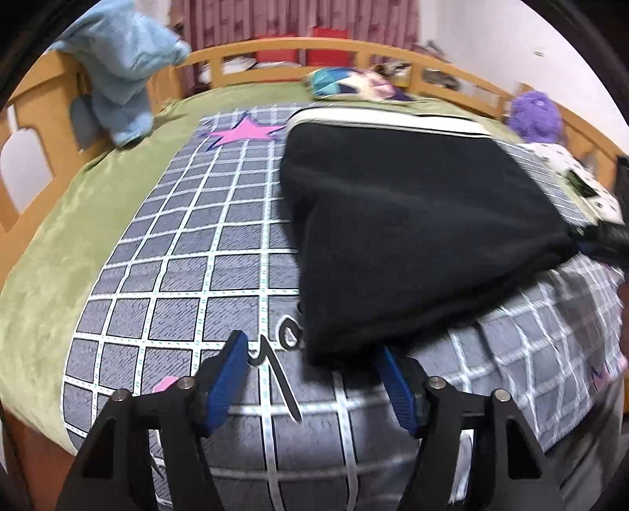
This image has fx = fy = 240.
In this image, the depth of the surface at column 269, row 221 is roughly 215 millimetres.
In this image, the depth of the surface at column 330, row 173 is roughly 189 millimetres.
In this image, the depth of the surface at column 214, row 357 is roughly 92 millimetres.
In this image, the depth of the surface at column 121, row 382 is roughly 111 millimetres.
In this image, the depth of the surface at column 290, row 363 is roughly 134 millimetres.
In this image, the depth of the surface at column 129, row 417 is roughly 51 millimetres.
